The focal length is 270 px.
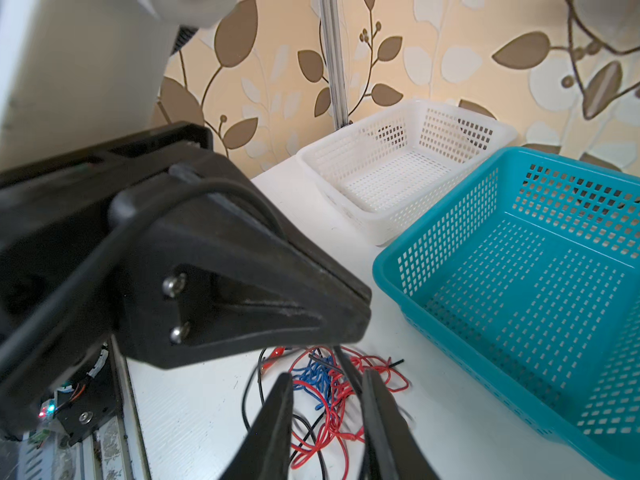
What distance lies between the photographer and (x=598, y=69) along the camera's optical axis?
37.4 centimetres

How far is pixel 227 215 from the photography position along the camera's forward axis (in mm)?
85

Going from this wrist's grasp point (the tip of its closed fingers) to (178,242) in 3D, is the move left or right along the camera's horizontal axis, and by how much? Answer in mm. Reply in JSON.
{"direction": "left", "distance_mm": 43}

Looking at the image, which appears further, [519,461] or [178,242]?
[519,461]

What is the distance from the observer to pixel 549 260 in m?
0.404

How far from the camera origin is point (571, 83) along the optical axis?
402mm

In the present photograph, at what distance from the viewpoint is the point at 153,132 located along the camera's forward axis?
11.7 cm

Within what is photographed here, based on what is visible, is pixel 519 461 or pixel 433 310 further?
pixel 433 310

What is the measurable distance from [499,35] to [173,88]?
2.056 ft

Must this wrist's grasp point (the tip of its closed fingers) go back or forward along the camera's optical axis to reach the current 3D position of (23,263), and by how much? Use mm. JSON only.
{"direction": "back", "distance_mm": 33}

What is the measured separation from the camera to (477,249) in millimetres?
442

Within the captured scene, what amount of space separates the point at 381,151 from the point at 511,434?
0.555 metres

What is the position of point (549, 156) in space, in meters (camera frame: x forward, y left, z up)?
(0.403, -0.350, 0.120)

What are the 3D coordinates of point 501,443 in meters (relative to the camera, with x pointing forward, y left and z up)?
(0.281, -0.190, -0.197)

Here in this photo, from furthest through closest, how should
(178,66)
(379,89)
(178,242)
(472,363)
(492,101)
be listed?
(379,89), (178,66), (492,101), (472,363), (178,242)

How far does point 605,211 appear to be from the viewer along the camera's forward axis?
1.240ft

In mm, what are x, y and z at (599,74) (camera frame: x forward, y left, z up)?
(376, -404, 223)

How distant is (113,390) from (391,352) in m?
0.388

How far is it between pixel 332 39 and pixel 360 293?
77.0 cm

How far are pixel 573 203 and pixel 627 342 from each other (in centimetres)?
19.4

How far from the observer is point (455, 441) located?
28.9 cm

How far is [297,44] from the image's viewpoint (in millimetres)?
684

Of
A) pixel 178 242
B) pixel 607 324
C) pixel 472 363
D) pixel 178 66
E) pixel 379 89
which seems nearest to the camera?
pixel 178 242

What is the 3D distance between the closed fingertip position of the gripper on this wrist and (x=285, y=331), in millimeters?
24

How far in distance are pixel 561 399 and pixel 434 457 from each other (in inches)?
6.01

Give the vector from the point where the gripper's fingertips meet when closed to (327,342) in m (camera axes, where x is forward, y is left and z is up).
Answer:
(0.001, -0.001, 0.015)

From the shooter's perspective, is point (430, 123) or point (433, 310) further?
point (430, 123)
